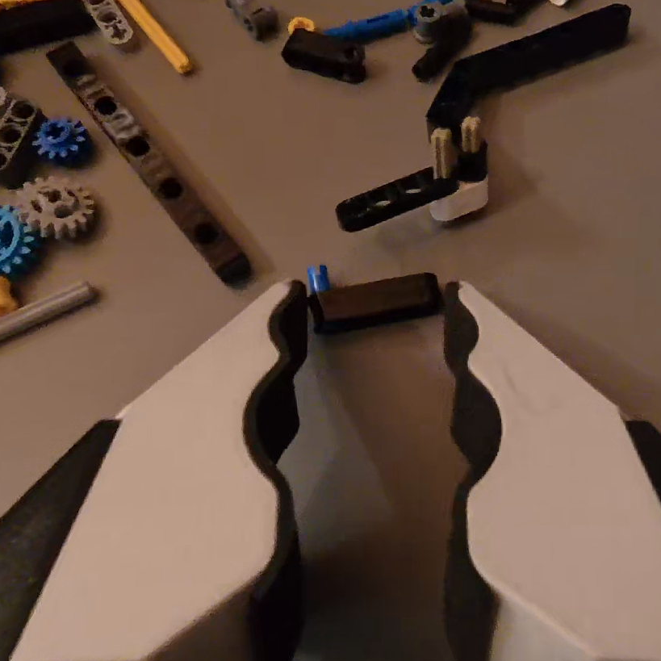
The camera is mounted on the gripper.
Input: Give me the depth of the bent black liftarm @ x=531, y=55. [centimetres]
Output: 17.5 centimeters, roughly.
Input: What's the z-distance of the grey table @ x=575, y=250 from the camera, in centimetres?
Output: That's 16.0 centimeters.
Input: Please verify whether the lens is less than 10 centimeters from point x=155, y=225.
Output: No.
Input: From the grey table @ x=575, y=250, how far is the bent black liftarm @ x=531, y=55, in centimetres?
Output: About 5.6 centimeters.
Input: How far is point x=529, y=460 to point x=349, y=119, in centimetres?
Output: About 12.3 centimeters, straight-line.
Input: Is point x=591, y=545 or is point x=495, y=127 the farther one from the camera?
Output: Point x=495, y=127 is deeper.
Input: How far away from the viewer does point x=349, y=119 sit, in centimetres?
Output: Maybe 18.1 centimeters.
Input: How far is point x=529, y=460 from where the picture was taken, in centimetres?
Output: Roughly 8.5 centimeters from the viewpoint.
